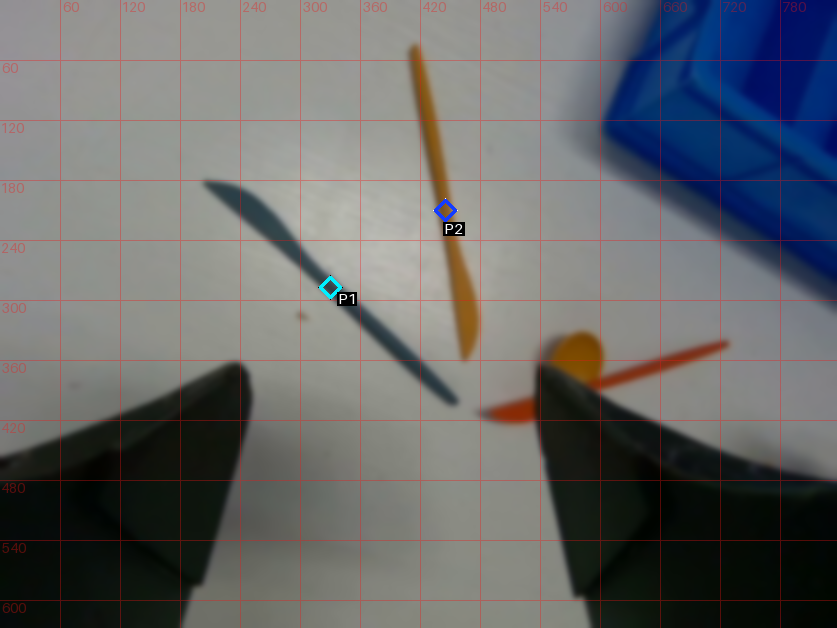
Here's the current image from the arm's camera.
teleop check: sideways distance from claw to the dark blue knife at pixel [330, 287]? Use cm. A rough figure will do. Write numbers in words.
left: four centimetres
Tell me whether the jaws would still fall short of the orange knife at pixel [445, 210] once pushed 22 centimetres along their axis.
no
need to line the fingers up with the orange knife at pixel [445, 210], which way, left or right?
right
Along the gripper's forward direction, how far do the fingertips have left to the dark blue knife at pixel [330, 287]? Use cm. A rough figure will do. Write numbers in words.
twelve centimetres
